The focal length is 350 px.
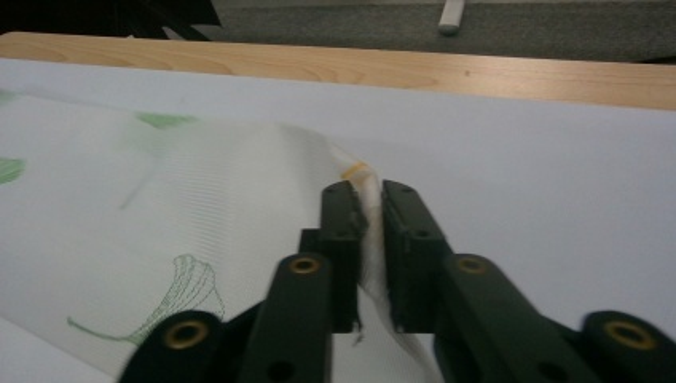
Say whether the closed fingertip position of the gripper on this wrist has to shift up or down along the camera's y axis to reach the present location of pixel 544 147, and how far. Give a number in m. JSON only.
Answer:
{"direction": "up", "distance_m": 0.030}

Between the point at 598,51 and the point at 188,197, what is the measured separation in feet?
4.921

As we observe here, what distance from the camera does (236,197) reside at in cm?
20.1

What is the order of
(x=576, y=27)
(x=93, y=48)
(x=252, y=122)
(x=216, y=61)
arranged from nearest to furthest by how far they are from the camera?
(x=252, y=122)
(x=216, y=61)
(x=93, y=48)
(x=576, y=27)

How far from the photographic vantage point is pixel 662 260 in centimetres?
14.8

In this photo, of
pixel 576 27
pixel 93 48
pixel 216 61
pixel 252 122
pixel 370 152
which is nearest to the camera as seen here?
pixel 370 152

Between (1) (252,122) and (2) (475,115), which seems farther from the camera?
(1) (252,122)

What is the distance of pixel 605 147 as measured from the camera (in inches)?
7.11

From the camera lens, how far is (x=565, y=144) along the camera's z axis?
185mm

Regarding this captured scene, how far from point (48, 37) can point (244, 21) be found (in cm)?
138.2

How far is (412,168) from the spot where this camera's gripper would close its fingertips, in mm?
88

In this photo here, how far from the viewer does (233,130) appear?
229 millimetres

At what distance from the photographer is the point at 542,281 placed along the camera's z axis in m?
0.150

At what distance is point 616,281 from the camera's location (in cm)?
14.6

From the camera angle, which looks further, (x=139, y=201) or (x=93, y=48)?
(x=93, y=48)

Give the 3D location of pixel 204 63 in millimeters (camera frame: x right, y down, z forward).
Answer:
(-116, -112, 303)

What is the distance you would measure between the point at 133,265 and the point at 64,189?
89 mm

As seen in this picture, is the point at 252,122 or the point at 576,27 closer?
the point at 252,122

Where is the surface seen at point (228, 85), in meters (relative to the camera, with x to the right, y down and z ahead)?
(-0.080, -0.078, 0.255)

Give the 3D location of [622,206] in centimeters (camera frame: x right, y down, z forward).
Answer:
(13.5, 0.7, 16.3)

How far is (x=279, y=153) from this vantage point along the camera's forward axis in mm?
209

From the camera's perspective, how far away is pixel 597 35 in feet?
4.092

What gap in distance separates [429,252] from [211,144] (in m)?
0.188

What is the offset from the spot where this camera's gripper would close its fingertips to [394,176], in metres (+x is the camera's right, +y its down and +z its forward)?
(0.023, -0.015, 0.079)

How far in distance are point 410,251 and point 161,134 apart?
22.1cm

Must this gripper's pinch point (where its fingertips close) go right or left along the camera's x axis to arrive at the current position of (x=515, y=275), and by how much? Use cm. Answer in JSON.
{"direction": "right", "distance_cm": 7.1}

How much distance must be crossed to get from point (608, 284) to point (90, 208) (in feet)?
0.922
